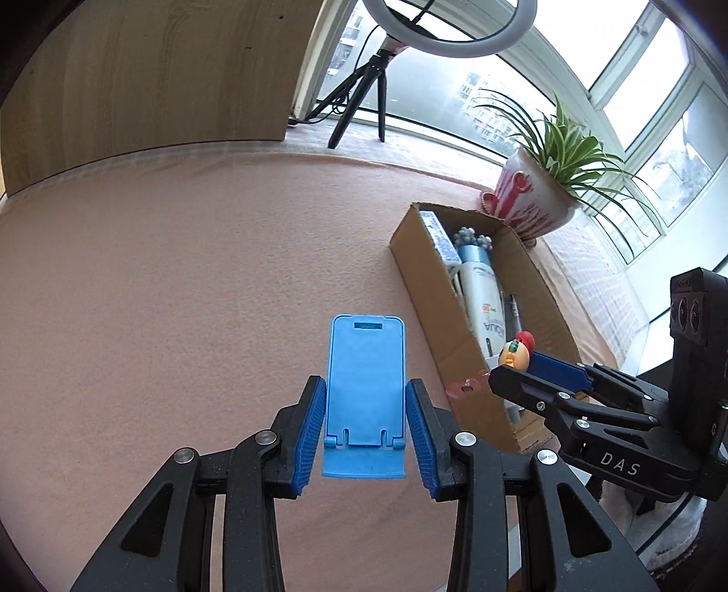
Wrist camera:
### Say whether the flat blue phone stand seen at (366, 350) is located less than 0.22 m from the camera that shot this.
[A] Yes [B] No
[A] Yes

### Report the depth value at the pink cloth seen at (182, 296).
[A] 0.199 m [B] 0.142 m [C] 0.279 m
[A] 0.199 m

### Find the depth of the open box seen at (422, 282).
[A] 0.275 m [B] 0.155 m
[A] 0.275 m

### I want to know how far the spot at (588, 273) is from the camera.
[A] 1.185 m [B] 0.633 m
[B] 0.633 m

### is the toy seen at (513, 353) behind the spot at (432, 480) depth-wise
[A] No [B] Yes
[B] Yes

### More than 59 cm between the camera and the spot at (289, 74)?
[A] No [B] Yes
[A] No

